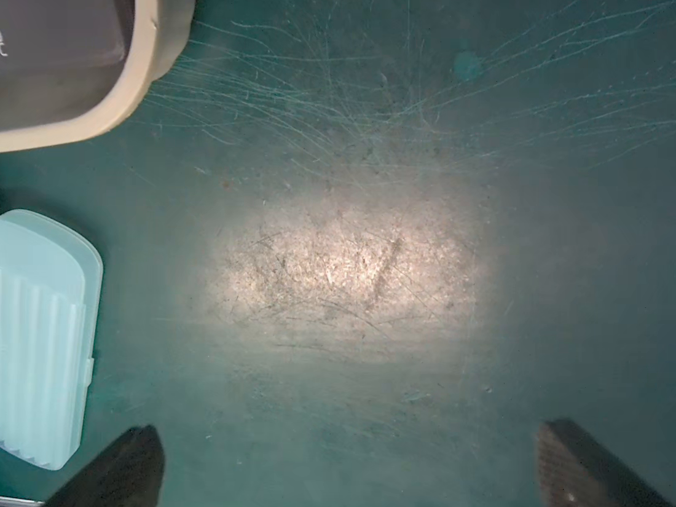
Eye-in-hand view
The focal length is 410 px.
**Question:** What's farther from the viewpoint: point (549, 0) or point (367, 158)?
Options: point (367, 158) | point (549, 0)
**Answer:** point (367, 158)

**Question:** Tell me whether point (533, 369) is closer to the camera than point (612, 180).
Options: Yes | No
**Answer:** No

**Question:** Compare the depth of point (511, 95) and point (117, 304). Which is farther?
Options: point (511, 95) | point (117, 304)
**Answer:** point (117, 304)

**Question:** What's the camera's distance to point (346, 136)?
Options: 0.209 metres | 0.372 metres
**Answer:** 0.209 metres

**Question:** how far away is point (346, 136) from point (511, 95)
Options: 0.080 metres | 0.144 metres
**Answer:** 0.080 metres

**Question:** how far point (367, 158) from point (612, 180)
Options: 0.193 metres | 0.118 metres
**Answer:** 0.118 metres

